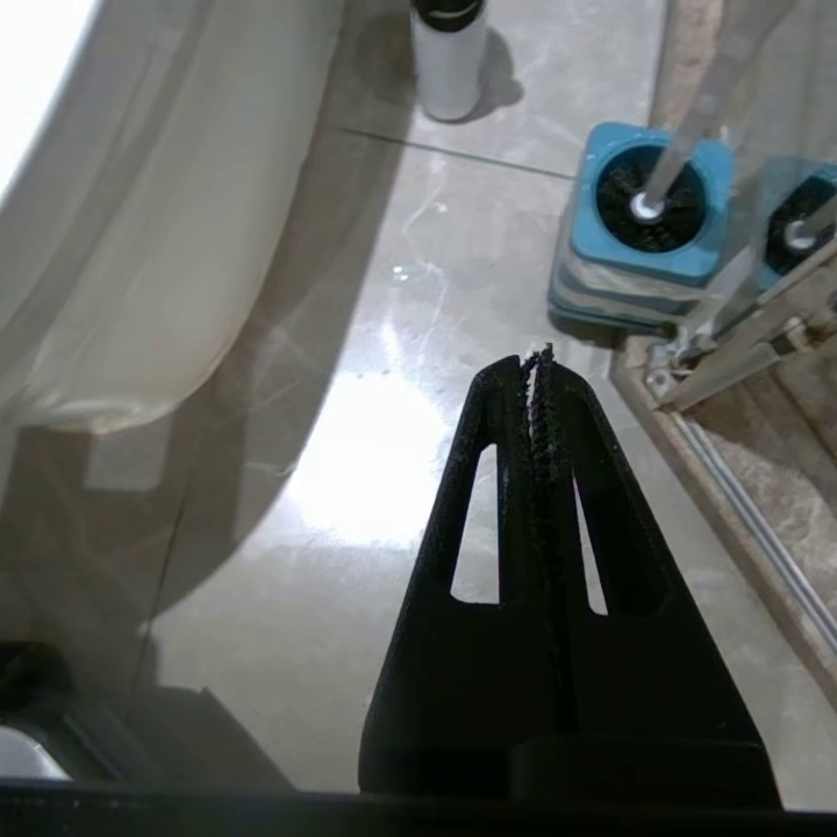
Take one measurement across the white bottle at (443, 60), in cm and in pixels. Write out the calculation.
Physical size ≈ 5.5 cm
Edge pixels: (415, 60), (483, 60)
Size in pixels = 483 - 415 = 68 px
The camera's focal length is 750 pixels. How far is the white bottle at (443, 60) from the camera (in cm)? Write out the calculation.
Distance from the camera = focal length · physical size / size in pixels = 750 · 5.5 / 68 = 60.7 cm
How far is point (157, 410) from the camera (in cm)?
63.6
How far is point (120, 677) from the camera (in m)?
0.62
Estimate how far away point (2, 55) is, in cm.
25.9
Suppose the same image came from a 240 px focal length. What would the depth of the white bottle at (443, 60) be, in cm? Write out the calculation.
Distance from the camera = focal length · physical size / size in pixels = 240 · 5.5 / 68 = 19.4 cm
